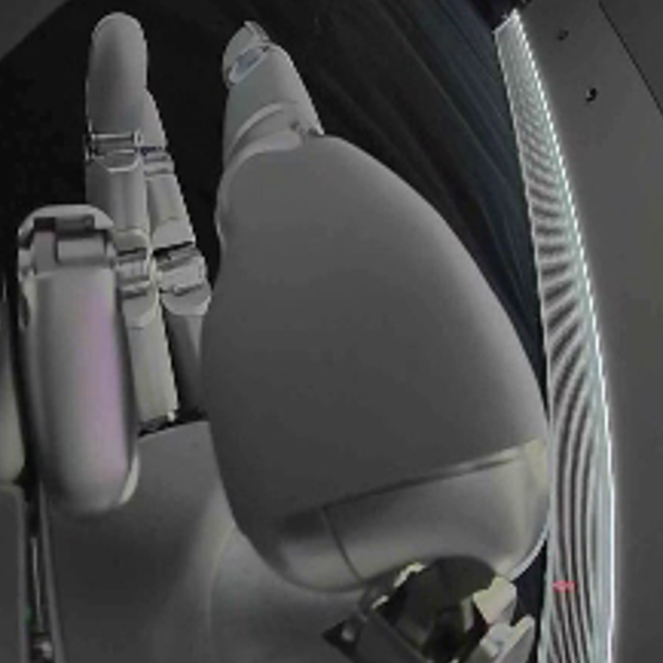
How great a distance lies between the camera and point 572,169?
1.754 metres

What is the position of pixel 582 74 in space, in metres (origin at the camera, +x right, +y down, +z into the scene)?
(1.346, -0.934, 1.774)

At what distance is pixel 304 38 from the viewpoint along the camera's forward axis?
87.9cm

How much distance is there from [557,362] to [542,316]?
187 mm

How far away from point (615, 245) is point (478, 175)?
649 millimetres

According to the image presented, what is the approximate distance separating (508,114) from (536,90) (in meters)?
0.201

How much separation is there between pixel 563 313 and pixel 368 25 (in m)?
1.231

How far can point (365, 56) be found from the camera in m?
1.069

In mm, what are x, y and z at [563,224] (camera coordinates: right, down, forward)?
(1076, -323, 1753)

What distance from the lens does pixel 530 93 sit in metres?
2.071

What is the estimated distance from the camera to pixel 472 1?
2.261 m

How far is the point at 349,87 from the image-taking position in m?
0.976

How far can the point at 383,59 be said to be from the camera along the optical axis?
1.143 metres

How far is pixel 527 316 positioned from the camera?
5.196ft

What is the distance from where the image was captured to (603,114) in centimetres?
164.4

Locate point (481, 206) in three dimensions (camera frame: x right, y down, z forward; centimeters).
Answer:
(55.4, -33.6, 144.8)
